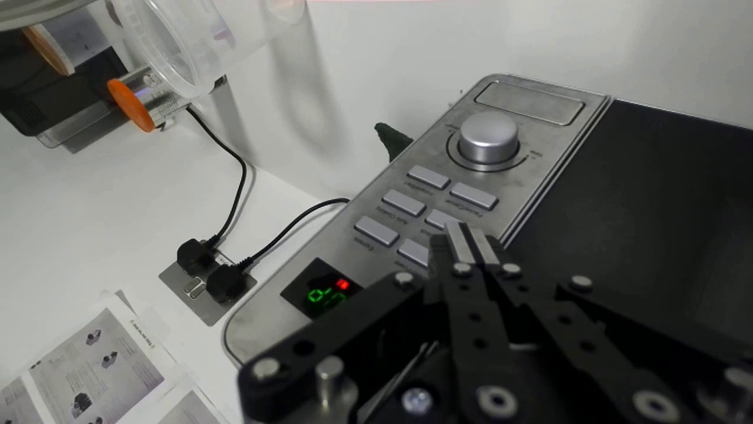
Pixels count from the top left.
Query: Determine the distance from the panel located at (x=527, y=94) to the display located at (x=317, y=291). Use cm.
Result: around 17.6 cm
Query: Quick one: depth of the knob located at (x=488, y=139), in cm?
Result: around 21.0 cm
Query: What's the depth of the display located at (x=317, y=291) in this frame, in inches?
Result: around 7.0 in
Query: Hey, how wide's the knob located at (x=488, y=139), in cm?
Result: around 3.1 cm
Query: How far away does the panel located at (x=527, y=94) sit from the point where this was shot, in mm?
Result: around 249 mm
